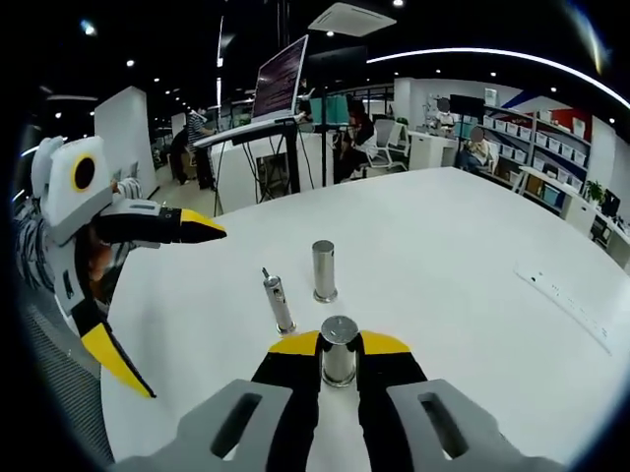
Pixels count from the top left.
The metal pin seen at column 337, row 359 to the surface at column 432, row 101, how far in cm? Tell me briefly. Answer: 625.5 centimeters
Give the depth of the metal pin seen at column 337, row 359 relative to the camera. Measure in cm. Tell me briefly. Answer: Roughly 10.8 centimeters from the viewpoint.
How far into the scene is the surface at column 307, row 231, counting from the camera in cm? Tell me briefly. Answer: Approximately 33.3 centimeters.
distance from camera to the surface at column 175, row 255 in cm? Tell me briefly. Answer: Roughly 28.2 centimeters from the viewpoint.
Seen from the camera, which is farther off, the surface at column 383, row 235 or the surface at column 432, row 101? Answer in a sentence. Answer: The surface at column 432, row 101 sits farther back.
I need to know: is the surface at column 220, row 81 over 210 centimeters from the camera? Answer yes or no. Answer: Yes.
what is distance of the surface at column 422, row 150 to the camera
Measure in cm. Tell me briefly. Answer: Around 282.5 centimeters.
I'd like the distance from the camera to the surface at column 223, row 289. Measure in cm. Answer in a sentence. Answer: The camera is 22.5 centimeters from the surface at column 223, row 289.
